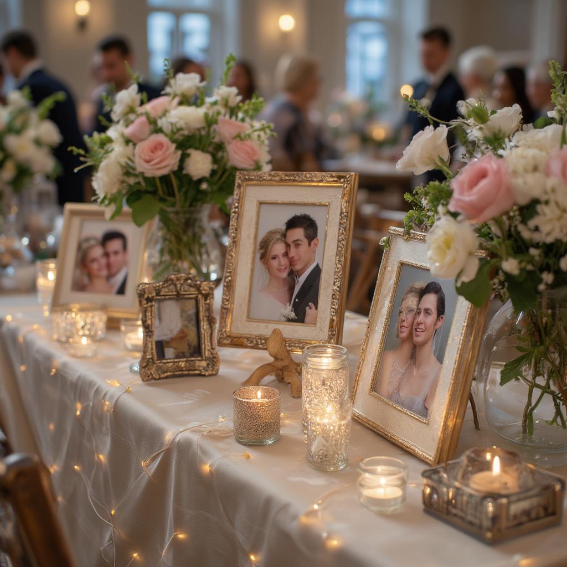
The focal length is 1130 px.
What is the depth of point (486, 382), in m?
1.384
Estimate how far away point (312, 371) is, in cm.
136.9
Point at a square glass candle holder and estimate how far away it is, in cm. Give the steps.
Position in the image: (493, 494)
Edges: (423, 486), (562, 502)
Size in pixels = √((562 - 423)² + (502 - 486)²) = 140 px
True size ≈ 14.6 cm
Distance from the camera = focal length × true size / size in pixels = 1130 × 14.6 / 140 = 117.8 cm
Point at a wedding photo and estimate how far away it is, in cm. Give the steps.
Position in the image: (416, 340)
Edges: (404, 408), (427, 269)
Size in pixels = √((427 - 404)² + (408 - 269)²) = 141 px
True size ≈ 17.3 cm
Distance from the camera = focal length × true size / size in pixels = 1130 × 17.3 / 141 = 138.6 cm
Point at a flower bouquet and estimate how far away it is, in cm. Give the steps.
Position in the image: (178, 160)
Edges: (154, 278), (228, 56)
Size in pixels = √((228 - 154)² + (278 - 56)²) = 234 px
True size ≈ 38.0 cm
Distance from the camera = focal length × true size / size in pixels = 1130 × 38.0 / 234 = 183.5 cm
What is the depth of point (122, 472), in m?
1.570
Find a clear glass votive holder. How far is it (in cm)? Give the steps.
Position in the image: (324, 379)
Edges: (305, 432), (331, 345)
Size in pixels = √((331 - 305)² + (432 - 345)²) = 91 px
True size ≈ 11.1 cm
Distance from the camera = focal length × true size / size in pixels = 1130 × 11.1 / 91 = 137.8 cm
